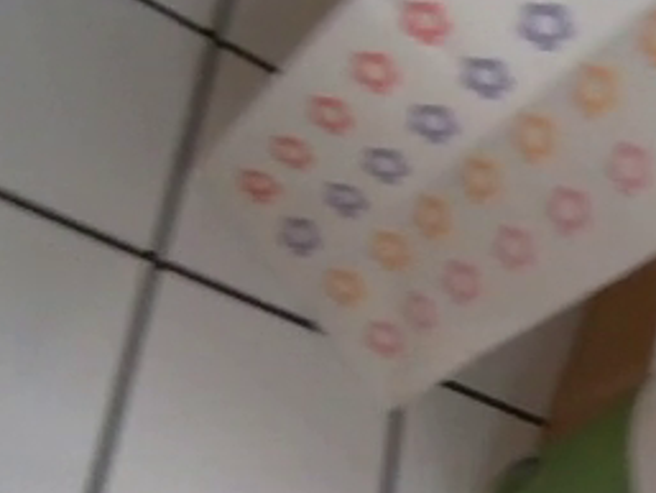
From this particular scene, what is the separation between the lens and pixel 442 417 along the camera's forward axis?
0.38 metres

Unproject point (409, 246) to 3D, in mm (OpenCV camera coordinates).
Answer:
(27, 0, 330)

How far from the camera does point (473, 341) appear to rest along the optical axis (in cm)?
31.9

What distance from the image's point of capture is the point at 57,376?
12.04 inches

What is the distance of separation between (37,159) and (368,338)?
12.3cm

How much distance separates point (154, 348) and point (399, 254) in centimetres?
8.5

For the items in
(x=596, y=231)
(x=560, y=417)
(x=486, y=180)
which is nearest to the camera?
(x=596, y=231)

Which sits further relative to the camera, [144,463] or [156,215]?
[156,215]

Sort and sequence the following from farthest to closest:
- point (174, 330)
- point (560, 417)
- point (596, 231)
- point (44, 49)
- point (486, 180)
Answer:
point (560, 417) > point (44, 49) > point (174, 330) > point (486, 180) > point (596, 231)

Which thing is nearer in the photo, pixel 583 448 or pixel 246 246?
pixel 583 448

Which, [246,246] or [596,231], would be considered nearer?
[596,231]

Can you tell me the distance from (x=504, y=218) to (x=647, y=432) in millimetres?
75

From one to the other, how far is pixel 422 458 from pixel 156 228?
0.12 metres

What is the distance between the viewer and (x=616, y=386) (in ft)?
1.22

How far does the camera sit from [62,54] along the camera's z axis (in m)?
0.36

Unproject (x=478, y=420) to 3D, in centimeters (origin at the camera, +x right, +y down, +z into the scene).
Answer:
(5.8, 6.7, 38.4)

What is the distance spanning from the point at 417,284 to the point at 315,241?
0.04 m

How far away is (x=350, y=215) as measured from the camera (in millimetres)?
340

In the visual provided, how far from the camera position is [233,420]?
1.082 ft

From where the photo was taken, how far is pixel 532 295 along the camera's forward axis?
29.6 cm

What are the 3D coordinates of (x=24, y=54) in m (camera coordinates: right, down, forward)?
(-0.098, -0.061, 0.350)

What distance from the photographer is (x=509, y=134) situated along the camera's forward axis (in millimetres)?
292

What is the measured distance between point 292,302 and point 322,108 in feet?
0.26
